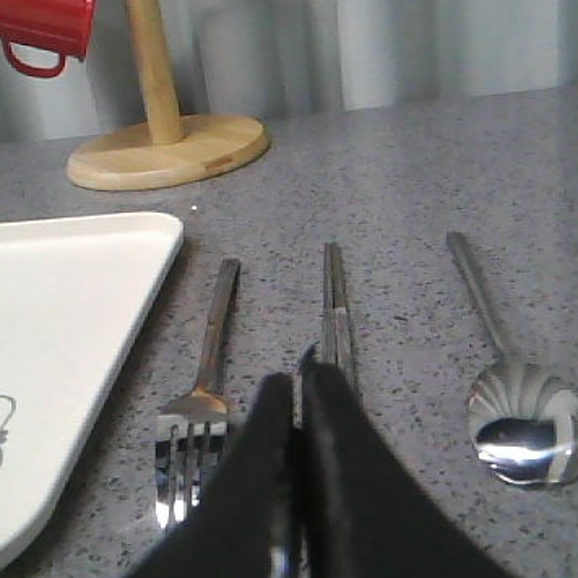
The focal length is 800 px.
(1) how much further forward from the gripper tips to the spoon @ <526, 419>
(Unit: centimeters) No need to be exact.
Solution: 12 cm
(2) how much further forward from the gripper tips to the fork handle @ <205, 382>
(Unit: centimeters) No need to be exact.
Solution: 16 cm
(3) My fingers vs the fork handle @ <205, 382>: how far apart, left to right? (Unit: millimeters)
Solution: left: 36 mm
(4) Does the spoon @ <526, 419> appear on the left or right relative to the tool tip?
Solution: right
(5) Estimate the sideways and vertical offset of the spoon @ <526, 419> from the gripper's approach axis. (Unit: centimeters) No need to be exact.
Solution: right: 7 cm / down: 8 cm
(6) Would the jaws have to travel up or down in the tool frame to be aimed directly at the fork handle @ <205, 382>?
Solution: down
